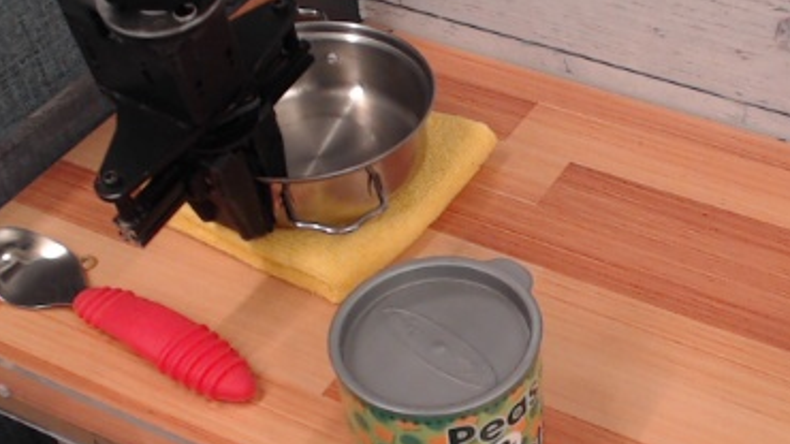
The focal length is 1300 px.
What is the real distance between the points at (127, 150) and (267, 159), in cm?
5.8
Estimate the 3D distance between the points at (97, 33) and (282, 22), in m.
0.068
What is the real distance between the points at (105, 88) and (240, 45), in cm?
4.8
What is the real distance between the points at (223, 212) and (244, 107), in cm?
3.8
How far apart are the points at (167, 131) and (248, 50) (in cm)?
4.3
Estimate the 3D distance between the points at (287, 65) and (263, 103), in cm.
2.5
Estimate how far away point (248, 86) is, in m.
0.463
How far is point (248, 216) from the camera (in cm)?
48.2
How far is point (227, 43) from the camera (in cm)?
43.3
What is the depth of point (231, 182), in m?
0.461
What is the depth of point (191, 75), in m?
0.423
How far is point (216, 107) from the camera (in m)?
0.441
